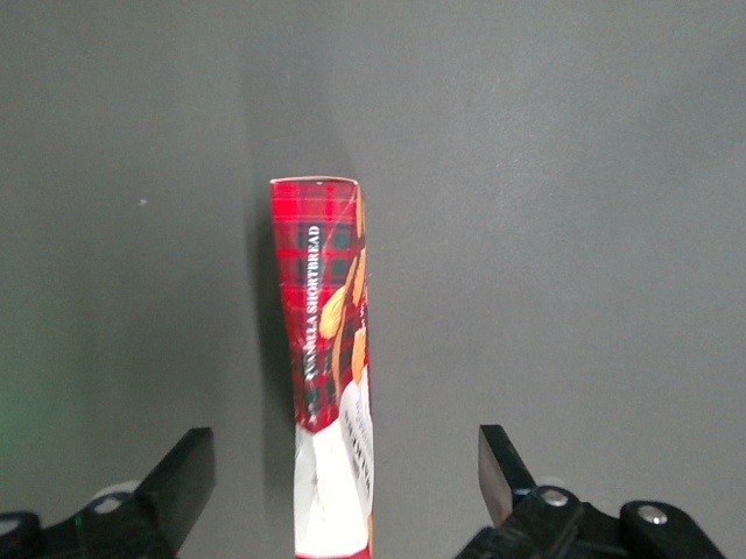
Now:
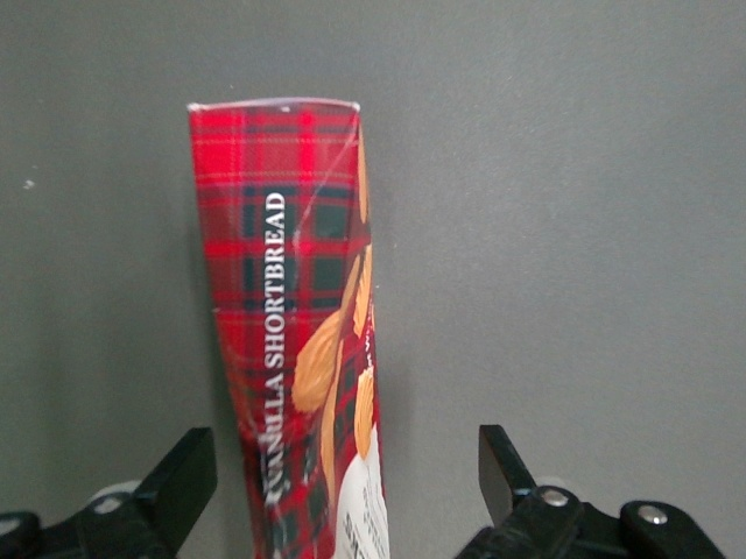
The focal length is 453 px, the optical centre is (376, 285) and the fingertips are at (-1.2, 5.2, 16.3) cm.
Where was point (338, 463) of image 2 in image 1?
[341, 380]
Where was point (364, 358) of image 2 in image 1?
[359, 321]
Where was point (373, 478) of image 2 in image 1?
[363, 399]
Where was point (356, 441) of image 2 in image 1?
[352, 372]
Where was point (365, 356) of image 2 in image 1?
[360, 320]
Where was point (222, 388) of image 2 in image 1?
[272, 327]
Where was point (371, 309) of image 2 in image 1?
[365, 289]
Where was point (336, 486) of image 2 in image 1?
[340, 390]
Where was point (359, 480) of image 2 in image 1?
[354, 395]
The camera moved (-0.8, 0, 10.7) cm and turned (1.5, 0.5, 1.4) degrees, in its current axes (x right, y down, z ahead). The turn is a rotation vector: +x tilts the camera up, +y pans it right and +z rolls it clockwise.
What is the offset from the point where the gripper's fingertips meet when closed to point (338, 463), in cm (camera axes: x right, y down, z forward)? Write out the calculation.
In image 1: (341, 380)
Lens distortion: small
With the camera's turn undone = (341, 380) rotated by (-1.5, -0.5, -1.4) degrees = (339, 393)
Parallax in y = 393 - 463 = -70 px
Pixels from centre = 393 - 285 = 108 px
Depth = (focal length × move down - pixels from centre × move ahead) / parallax = (453 × 0 - 108 × 10.7) / (-70) = (0 - 1155.6) / (-70) = -1155.6 / (-70) = 16.5 cm
Right of the camera = (x - centre x) × depth / focal length = (338 - 376) × 16.5 / 453 = -1.4 cm
Down from the camera = (y - centre y) × depth / focal length = (463 - 285) × 16.5 / 453 = 6.5 cm
From the fingertips = (right, down, depth) - fingertips = (-1.4, 6.5, 16.5) - (-1.2, 5.2, 16.3) = (-0.2, 1.3, 0.2) cm
Between the fingers? maybe
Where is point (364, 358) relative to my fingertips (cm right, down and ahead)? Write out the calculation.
In image 1: (359, 321)
Lens distortion: small
With the camera's turn undone = (359, 321) rotated by (-1.5, -0.5, -1.4) degrees = (356, 333)
Parallax in y = 333 - 358 = -25 px
Pixels from centre = 333 - 285 = 48 px
Depth = (focal length × move down - pixels from centre × move ahead) / parallax = (453 × 0 - 48 × 10.7) / (-25) = (0 - 513.6) / (-25) = -513.6 / (-25) = 20.5 cm
Right of the camera = (x - centre x) × depth / focal length = (364 - 376) × 20.5 / 453 = -0.5 cm
Down from the camera = (y - centre y) × depth / focal length = (358 - 285) × 20.5 / 453 = 3.3 cm
From the fingertips = (right, down, depth) - fingertips = (-0.5, 3.3, 20.5) - (-1.2, 5.2, 16.3) = (0.7, -1.9, 4.2) cm
Between the fingers? no
